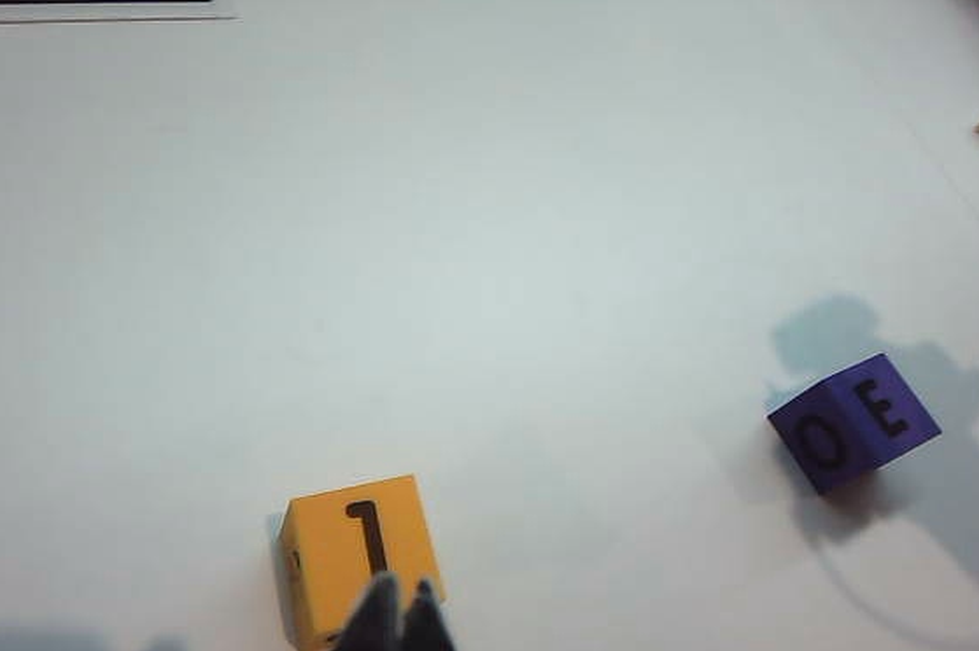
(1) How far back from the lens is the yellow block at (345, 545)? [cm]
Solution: Roughly 30.8 centimeters.
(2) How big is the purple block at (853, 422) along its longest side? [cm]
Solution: Around 7.2 centimeters long.
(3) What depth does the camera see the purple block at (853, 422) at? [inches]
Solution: Depth: 16.3 inches.
